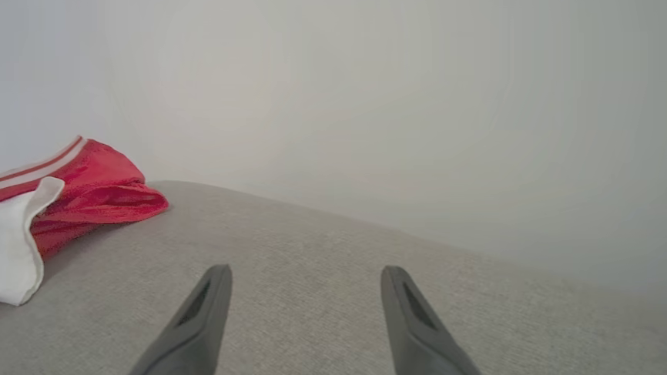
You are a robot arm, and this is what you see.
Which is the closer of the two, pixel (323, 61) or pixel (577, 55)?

pixel (577, 55)

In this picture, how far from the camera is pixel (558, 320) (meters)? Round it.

0.24 meters

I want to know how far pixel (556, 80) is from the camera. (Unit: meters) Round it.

0.36 meters

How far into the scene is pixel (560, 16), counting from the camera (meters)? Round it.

0.34 meters

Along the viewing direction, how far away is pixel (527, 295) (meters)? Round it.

0.26 meters

